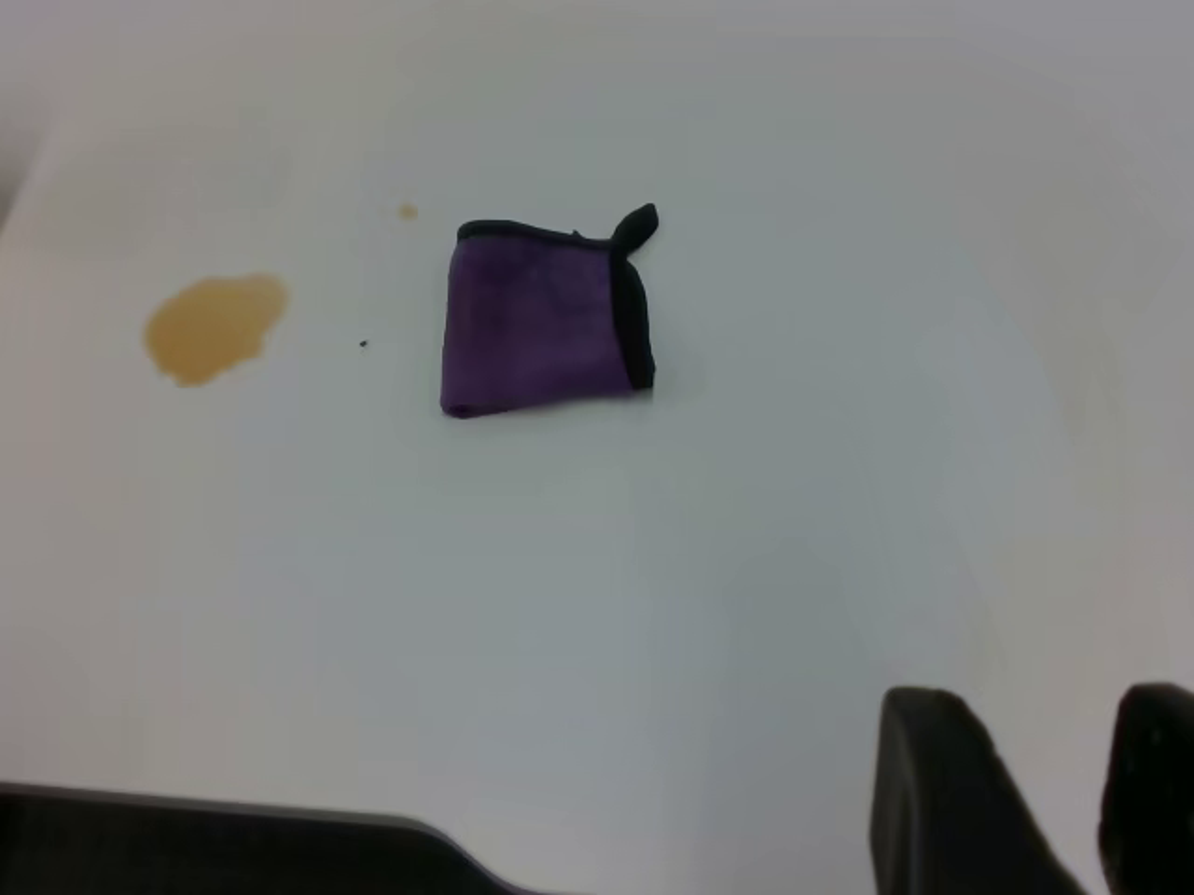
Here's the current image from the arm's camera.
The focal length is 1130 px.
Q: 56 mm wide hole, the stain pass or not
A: No.
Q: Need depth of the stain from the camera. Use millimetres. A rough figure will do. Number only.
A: 601
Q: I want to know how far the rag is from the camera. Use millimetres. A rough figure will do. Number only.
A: 573
